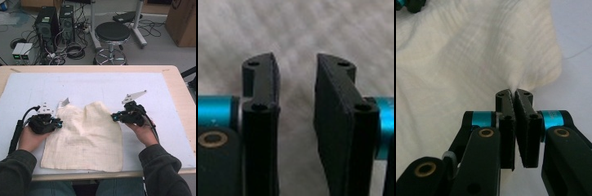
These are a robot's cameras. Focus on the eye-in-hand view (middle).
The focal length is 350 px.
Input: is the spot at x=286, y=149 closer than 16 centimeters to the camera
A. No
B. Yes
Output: B
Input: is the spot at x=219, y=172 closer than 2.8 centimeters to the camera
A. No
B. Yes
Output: A
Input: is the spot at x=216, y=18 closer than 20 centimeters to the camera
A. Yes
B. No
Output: A
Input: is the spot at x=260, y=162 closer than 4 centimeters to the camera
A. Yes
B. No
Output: B
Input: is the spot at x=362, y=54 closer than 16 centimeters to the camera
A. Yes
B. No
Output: A
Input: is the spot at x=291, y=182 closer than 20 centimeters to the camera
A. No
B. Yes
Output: B
